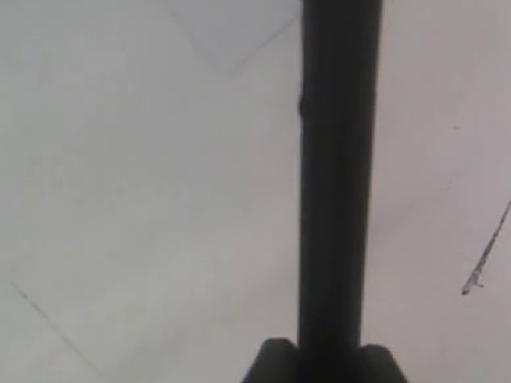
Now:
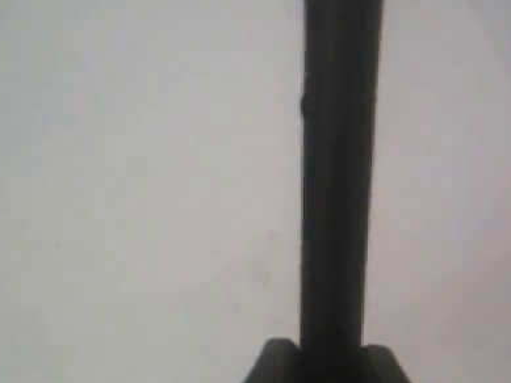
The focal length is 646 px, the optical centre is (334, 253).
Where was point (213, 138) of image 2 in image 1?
out of view
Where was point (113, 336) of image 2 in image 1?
out of view
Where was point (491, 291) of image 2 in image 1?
[267, 297]
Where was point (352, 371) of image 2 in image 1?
on the gripper
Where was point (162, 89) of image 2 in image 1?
out of view
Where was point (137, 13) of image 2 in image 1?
out of view
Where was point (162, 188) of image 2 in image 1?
out of view
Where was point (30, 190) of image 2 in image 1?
out of view
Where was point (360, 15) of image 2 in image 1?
on the gripper
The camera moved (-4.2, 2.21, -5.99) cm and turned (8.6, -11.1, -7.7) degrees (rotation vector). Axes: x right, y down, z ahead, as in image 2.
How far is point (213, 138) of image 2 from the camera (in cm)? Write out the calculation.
In image 1: out of view, so can't triangulate
Depth by eye ≈ 18.8 cm
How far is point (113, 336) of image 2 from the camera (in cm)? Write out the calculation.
In image 1: out of view, so can't triangulate
Depth by eye ≈ 20.7 cm
